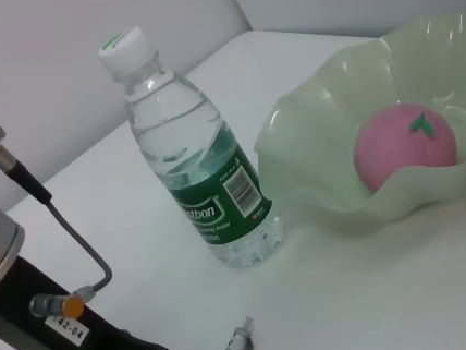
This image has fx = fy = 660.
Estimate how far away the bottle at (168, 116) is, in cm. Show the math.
Real size ≈ 17.9 cm
Edges: (115, 36), (264, 259)
Apparent size = √((264 − 115)² + (259 − 36)²) = 268 px
Depth = focal length × real size ÷ apparent size = 660 × 17.9 ÷ 268 = 44.1 cm
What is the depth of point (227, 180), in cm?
43.8
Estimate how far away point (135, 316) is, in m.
0.502
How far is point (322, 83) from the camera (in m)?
0.531
